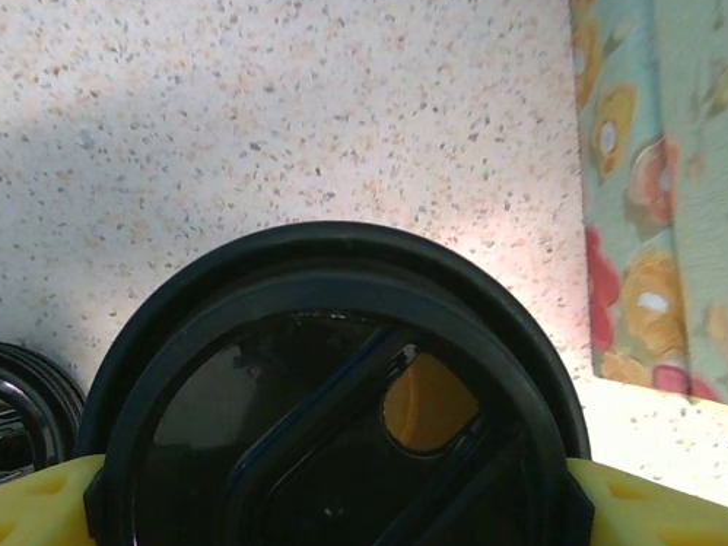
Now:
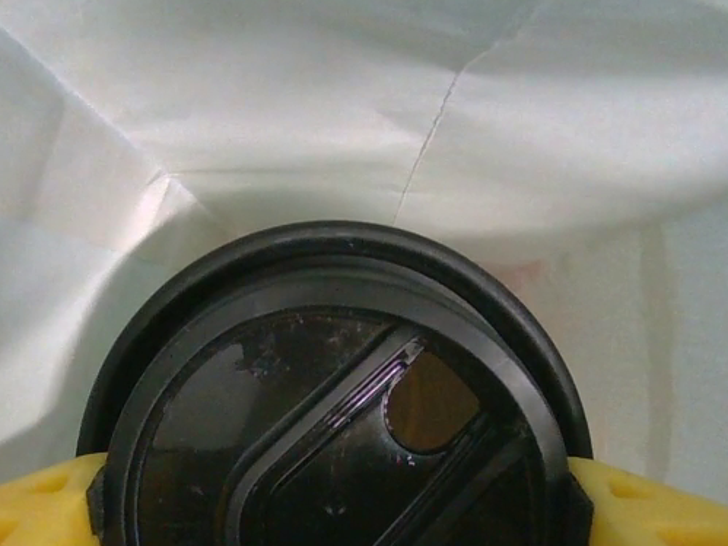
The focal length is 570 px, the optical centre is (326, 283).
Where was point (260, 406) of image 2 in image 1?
moved
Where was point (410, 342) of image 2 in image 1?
moved
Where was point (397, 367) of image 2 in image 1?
moved
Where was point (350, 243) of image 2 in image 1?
moved
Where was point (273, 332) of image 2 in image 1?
moved
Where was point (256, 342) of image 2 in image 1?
moved
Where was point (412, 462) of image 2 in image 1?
moved
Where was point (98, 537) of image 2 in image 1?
on the gripper
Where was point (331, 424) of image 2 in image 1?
moved
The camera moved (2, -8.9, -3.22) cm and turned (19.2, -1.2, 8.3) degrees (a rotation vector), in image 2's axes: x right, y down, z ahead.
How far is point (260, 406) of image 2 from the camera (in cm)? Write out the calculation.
Match in image 1: it moved, so can't triangulate
Estimated depth ~ 8.4 cm
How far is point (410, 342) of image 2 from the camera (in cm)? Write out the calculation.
Match in image 1: it moved, so can't triangulate
Estimated depth ~ 8.4 cm
